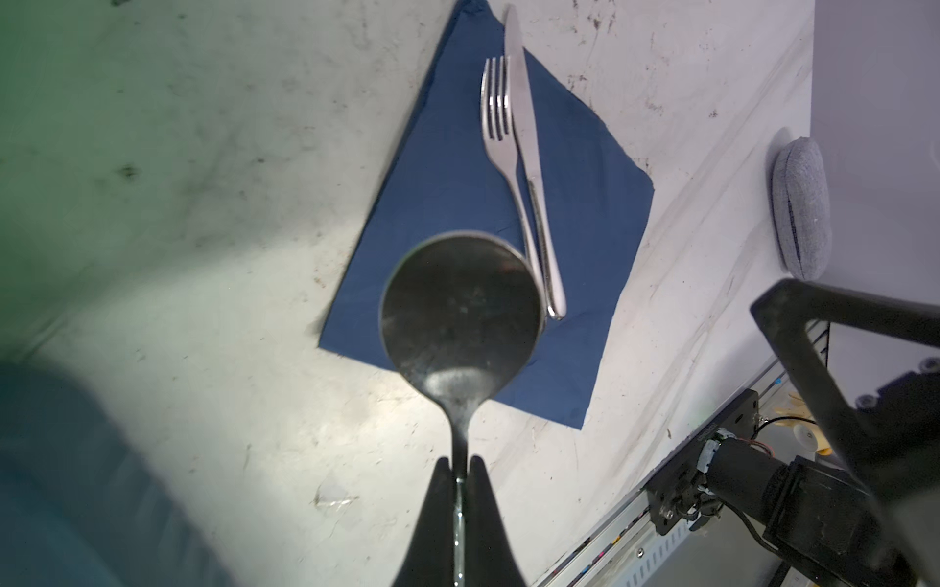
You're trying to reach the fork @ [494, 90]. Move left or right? right
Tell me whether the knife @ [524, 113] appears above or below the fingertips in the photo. above
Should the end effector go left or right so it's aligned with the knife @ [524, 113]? right
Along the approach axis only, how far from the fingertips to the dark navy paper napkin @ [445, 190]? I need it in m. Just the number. 0.135
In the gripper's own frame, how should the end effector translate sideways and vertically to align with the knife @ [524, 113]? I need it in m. 0.042 to the right / 0.087 up
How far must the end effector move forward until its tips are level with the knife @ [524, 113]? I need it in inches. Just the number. 6.7
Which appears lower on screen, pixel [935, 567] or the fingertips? pixel [935, 567]
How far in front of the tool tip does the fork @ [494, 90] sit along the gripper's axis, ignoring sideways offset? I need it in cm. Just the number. 16.4
